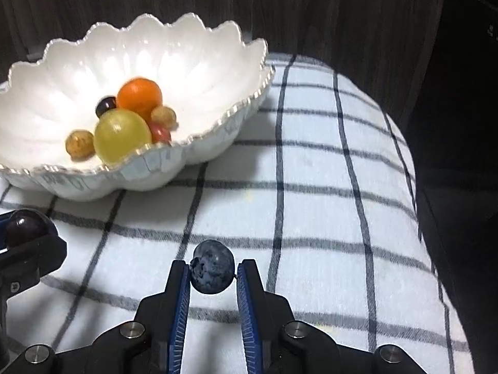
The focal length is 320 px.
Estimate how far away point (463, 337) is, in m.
0.14
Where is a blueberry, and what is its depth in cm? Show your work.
Location: (212, 274)
Edge pixels: (212, 239), (212, 294)
Apparent size = 294 - 239 = 55 px
Real size ≈ 2.1 cm
Depth = focal length × real size / apparent size = 320 × 2.1 / 55 = 12.2 cm
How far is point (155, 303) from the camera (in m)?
0.09
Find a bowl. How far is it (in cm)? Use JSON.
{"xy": [29, 117], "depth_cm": 29.1}
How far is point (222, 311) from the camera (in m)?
0.17
